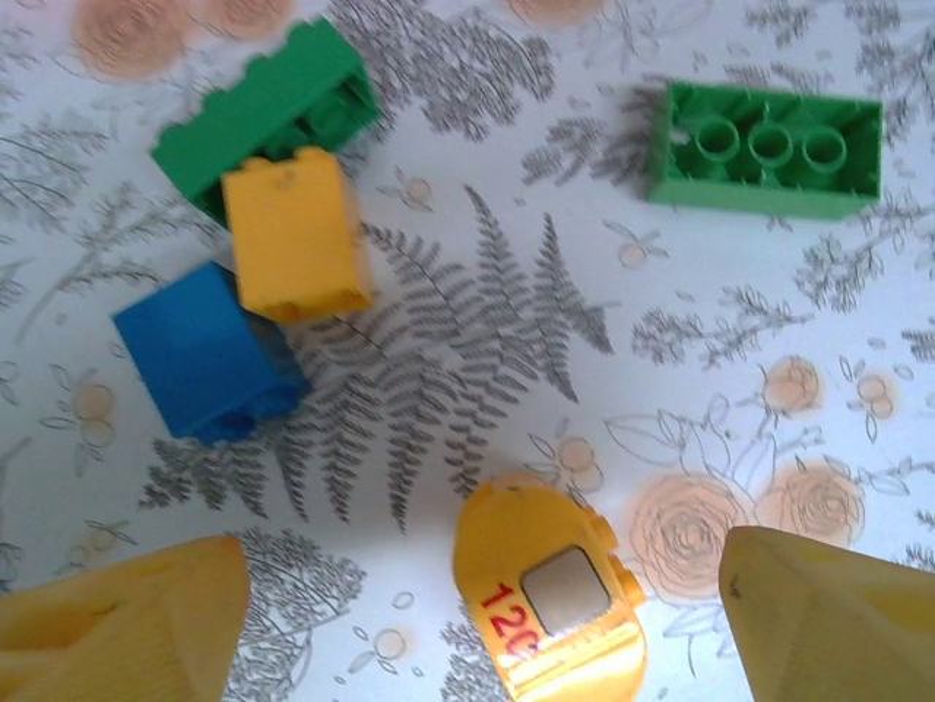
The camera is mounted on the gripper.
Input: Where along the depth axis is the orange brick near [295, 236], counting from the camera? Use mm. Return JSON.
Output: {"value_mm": 155}
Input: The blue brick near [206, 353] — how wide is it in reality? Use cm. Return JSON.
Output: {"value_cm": 3.7}
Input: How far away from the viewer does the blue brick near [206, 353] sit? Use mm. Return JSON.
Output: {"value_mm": 152}
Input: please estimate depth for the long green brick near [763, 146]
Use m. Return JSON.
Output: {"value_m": 0.174}
